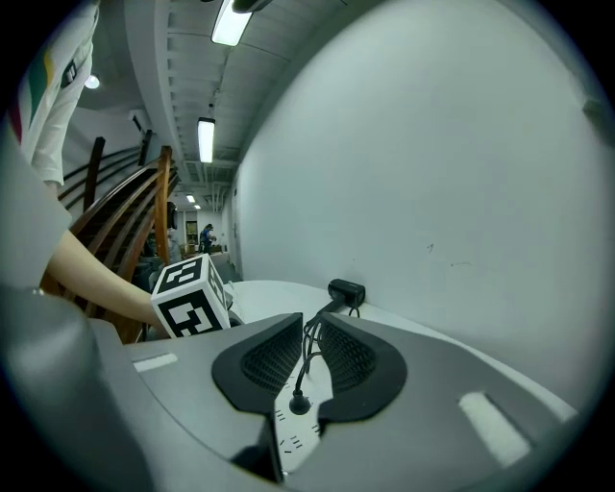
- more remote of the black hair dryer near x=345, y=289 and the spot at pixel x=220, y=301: the black hair dryer near x=345, y=289
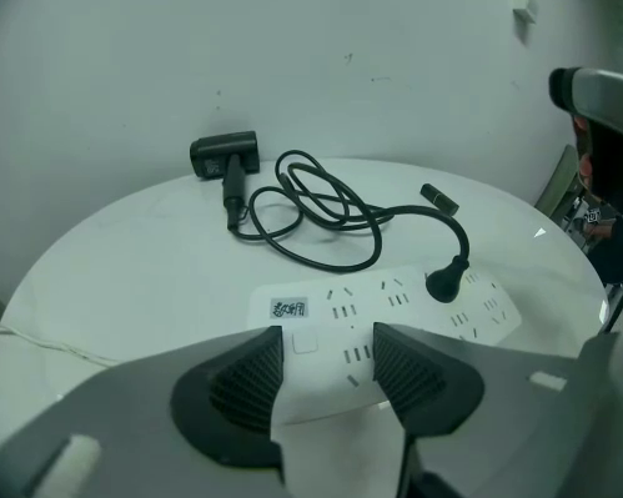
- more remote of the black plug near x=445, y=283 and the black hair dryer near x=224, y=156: the black hair dryer
